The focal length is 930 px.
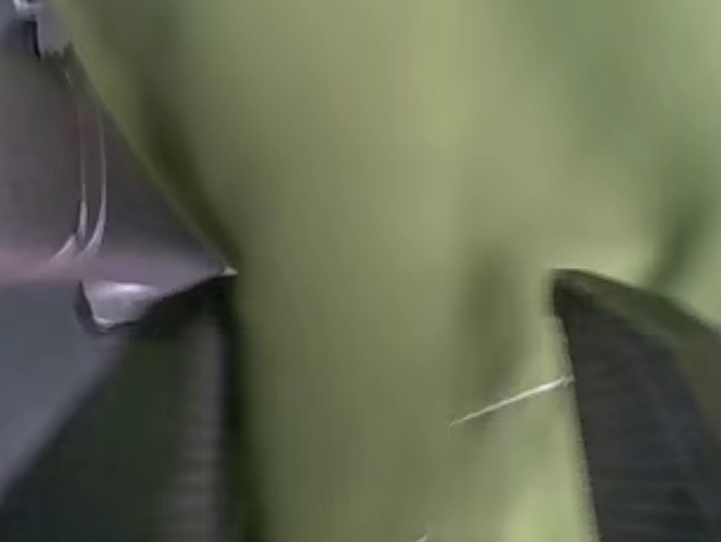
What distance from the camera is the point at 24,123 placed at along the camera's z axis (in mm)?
310

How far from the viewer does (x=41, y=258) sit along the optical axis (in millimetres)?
327

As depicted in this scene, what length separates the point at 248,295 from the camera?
0.088m

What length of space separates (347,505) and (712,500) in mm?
41

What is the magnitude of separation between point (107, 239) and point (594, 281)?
288 millimetres

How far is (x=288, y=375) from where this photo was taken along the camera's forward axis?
94mm

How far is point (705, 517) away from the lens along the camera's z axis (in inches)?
2.71

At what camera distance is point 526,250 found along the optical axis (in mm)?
103

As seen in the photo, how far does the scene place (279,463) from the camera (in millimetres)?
94

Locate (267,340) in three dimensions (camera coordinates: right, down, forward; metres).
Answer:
(-0.009, 0.007, 0.092)

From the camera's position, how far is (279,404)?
0.312ft

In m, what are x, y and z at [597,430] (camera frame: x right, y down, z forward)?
(0.022, 0.015, 0.088)

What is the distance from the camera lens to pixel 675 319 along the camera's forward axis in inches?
3.26

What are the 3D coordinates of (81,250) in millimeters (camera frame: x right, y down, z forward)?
(-104, -8, 344)
